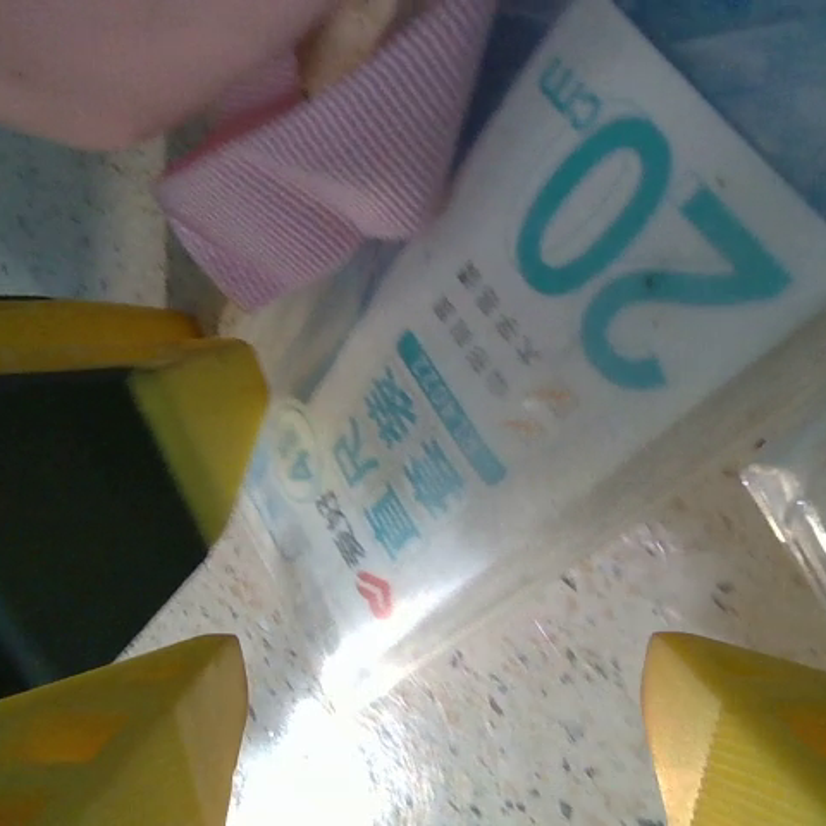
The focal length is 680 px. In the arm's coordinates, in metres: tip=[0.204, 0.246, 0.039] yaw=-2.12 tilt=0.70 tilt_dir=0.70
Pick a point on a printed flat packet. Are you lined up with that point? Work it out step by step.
Printed flat packet: pixel (570, 329)
Spot straight below the gripper: (557, 583)
Gap right in the image: about 0.001 m
Gap up in the image: about 0.044 m
Image right, in the arm's axes = (cos(yaw), sin(yaw)) = (cos(-2.12), sin(-2.12)) = (-0.522, -0.853)
Image up, in the arm's axes = (-sin(yaw), cos(yaw)) = (0.853, -0.522)
Move = gap right * image right + gap up * image up = 0.001 * (-0.522, -0.853) + 0.044 * (0.853, -0.522) = (0.037, -0.024) m
Target = tip + move = (0.204, 0.246) + (0.037, -0.024) = (0.241, 0.222) m
Length of the move = sqrt(0.037^2 + (-0.024)^2) = 0.044 m
Lined up (within 0.02 m)? 0.044 >= 0.02, so no
